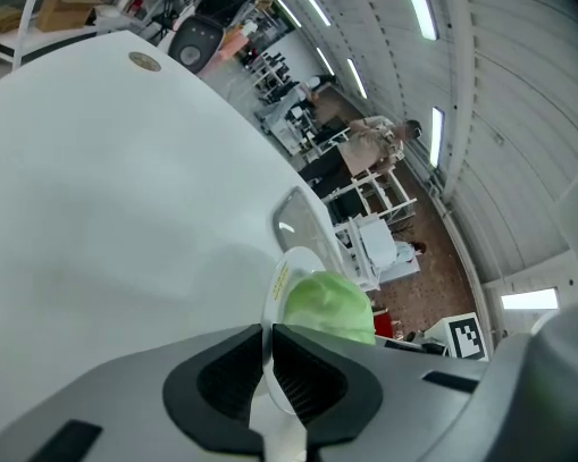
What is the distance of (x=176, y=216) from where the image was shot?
0.451 feet

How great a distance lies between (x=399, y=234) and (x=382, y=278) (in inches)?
45.19

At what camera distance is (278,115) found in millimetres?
2946

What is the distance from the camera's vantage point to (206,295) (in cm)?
13.5

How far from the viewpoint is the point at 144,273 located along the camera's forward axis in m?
0.10

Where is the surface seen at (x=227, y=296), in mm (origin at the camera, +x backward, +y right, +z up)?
(-154, -59, -65)

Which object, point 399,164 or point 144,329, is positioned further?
point 399,164

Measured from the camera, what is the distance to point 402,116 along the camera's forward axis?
3.45 metres

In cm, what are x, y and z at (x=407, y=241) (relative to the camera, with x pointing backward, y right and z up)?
(-342.9, 258.0, -19.9)

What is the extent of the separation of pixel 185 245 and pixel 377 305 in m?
4.16

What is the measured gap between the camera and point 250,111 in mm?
2941

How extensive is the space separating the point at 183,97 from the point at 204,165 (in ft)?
0.46

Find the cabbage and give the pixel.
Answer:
(327, 303)

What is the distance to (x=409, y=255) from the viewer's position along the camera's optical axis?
2.35 m

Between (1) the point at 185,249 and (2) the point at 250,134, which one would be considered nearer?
(1) the point at 185,249

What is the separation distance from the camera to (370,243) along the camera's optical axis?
1519 mm

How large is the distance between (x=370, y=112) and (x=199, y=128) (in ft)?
19.98

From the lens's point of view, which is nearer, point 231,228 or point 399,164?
point 231,228
